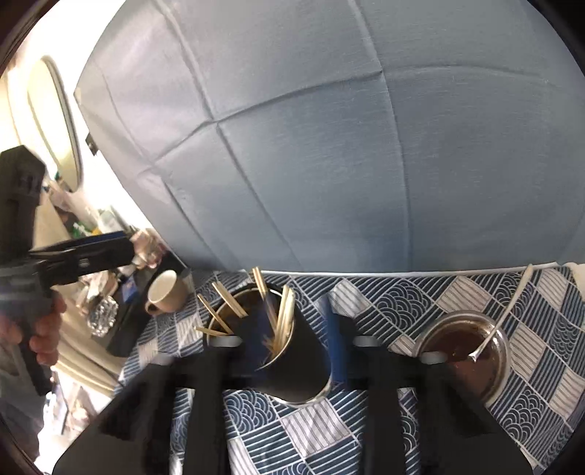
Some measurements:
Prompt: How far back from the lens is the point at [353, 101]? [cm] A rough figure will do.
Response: 18 cm

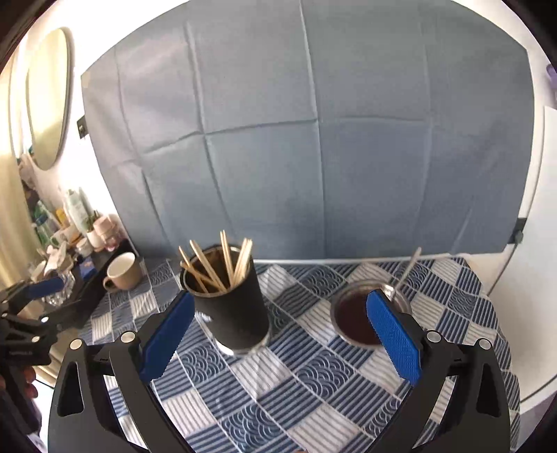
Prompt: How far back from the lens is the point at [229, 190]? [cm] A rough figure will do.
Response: 41 cm

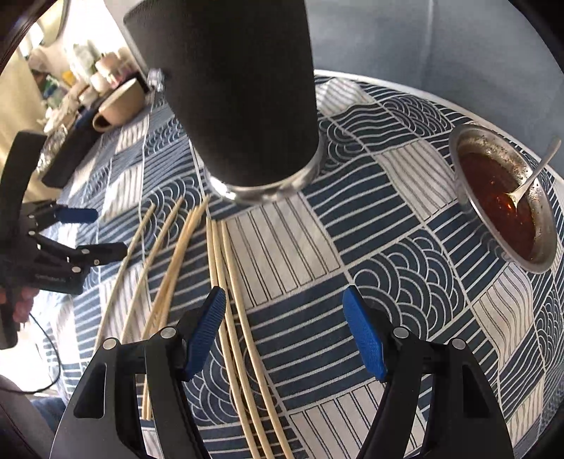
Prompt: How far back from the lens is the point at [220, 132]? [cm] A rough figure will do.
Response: 11 cm

